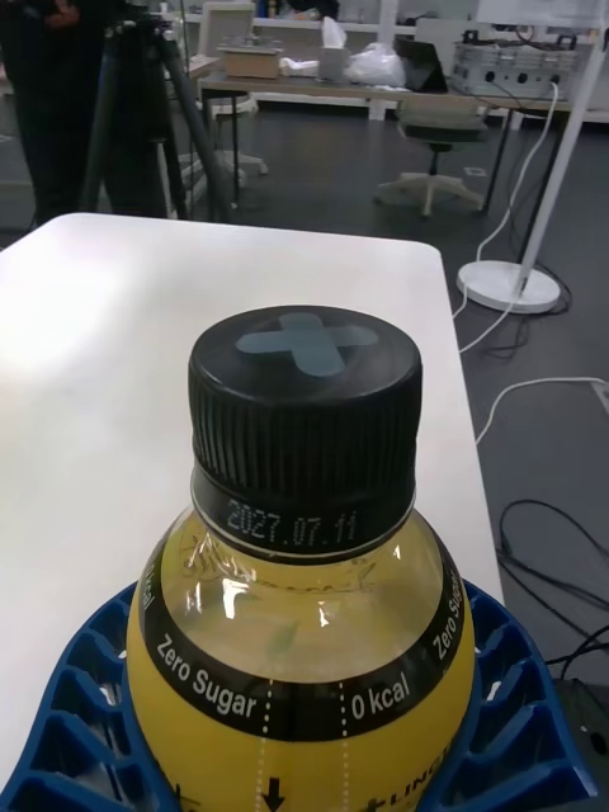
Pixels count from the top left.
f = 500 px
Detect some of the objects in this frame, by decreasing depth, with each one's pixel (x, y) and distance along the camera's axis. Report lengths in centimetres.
- office chair: [221, 20]; 286.5 cm
- office chair: [442, 123]; 271.5 cm
- tissue box: [334, 61]; 225.6 cm
- white pole stand: [495, 284]; 222.4 cm
- white plastic bag: [378, 64]; 220.2 cm
- black laptop: [424, 72]; 217.6 cm
- wooden desk: [216, 81]; 216.8 cm
- silver electronic equipment: [492, 67]; 210.7 cm
- black tripod: [138, 36]; 112.3 cm

